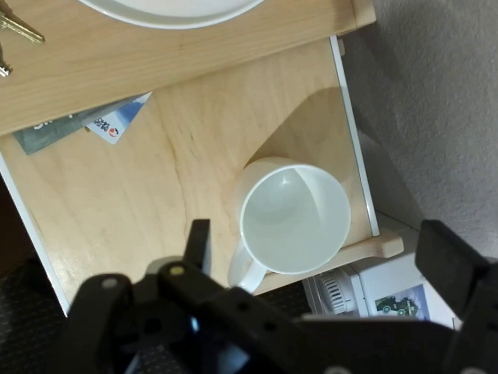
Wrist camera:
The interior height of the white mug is 3.5 inches.
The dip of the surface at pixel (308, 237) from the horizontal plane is 80 degrees.
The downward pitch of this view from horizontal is 74 degrees.
